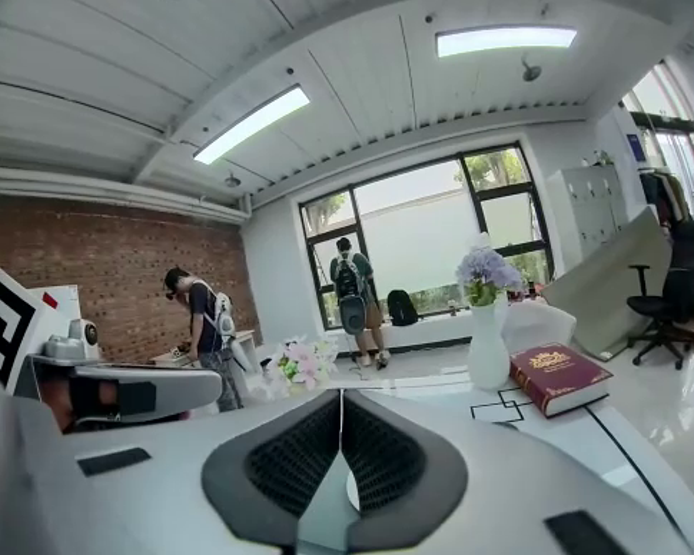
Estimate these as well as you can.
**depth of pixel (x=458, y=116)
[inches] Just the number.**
91.5

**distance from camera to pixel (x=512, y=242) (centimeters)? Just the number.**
259.4

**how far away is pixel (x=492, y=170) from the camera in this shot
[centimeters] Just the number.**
260.0

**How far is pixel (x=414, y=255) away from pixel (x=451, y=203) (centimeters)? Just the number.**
91.5

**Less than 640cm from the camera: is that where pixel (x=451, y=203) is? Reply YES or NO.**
YES

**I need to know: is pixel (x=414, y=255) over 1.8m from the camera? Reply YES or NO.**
YES

